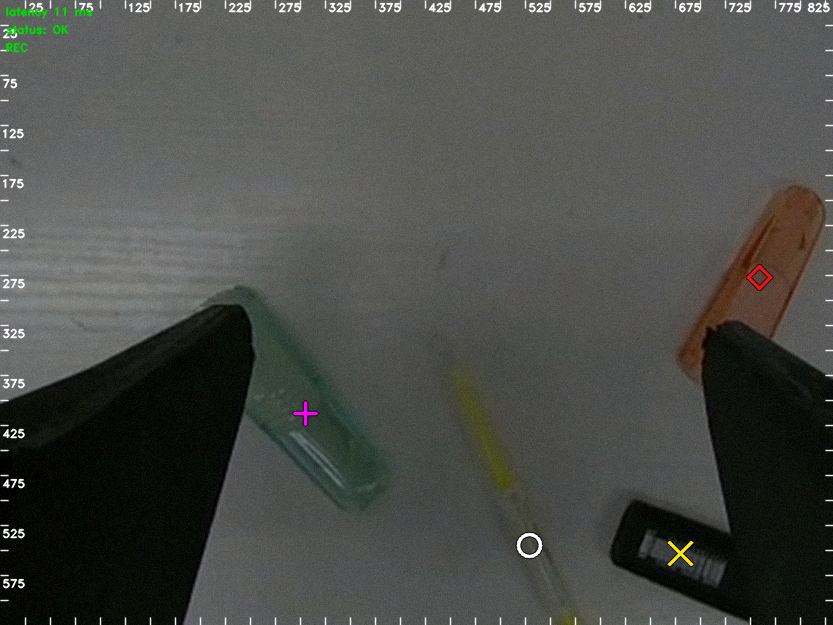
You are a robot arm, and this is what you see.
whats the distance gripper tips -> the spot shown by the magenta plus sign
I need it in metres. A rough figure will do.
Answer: 0.14
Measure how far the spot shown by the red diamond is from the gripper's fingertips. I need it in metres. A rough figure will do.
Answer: 0.20
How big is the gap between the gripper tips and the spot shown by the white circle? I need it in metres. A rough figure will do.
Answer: 0.18
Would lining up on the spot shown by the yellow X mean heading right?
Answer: Yes.
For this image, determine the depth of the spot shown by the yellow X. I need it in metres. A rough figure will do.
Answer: 0.30
